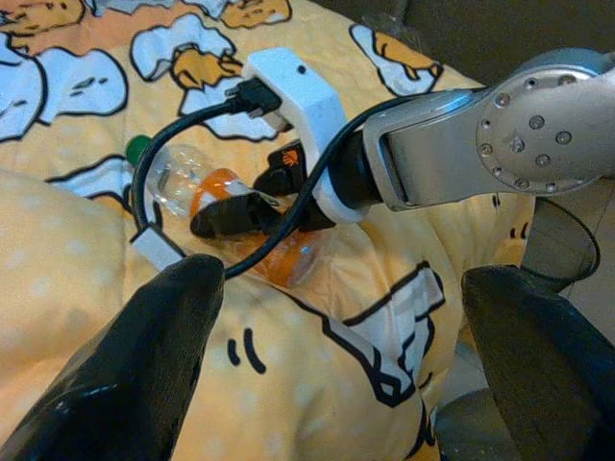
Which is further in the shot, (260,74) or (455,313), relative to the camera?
(455,313)

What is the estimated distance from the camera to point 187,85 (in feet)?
1.300

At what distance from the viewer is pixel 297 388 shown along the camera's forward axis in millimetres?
213

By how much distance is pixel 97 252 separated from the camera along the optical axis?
0.727ft

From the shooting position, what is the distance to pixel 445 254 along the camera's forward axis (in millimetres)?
347

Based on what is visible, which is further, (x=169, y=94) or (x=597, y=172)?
(x=169, y=94)

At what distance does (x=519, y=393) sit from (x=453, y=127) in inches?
5.10

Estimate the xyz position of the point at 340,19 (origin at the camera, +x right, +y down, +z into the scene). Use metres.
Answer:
(0.039, -0.290, 0.527)

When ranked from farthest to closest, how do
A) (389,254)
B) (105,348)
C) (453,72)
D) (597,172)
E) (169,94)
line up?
(453,72), (169,94), (389,254), (597,172), (105,348)

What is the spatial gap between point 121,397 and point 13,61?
1.571 ft

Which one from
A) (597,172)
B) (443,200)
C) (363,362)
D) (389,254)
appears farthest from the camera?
(389,254)

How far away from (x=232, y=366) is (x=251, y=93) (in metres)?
0.142

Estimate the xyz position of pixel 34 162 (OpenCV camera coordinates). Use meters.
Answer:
(-0.225, -0.057, 0.314)

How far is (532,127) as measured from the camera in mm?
160

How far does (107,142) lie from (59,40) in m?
0.190

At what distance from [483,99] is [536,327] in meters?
0.124

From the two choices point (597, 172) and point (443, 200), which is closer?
point (597, 172)

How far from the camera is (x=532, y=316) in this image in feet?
0.245

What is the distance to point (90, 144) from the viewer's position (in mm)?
330

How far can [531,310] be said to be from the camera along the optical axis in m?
0.076

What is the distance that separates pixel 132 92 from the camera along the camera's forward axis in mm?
378

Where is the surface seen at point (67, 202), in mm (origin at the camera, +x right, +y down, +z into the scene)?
(-157, -20, 251)

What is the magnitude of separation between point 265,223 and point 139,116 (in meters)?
0.193
